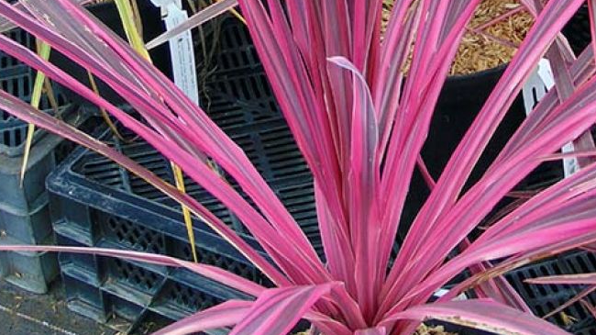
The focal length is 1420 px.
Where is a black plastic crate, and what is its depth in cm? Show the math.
Position in the image: (159, 217)
Edge pixels: (71, 306), (274, 99)
Span in pixels = √((274 − 71)² + (306 − 99)²) = 290 px
True span ≈ 25.7 cm
Distance from the camera = focal length × true span ÷ span in pixels = 1420 × 25.7 ÷ 290 = 125.8 cm
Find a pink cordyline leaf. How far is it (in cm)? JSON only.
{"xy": [512, 327], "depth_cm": 78.9}
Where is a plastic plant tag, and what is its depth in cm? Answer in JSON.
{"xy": [180, 42], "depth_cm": 116.7}
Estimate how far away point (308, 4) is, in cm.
91.9
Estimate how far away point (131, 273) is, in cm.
126.7
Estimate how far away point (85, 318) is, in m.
1.32
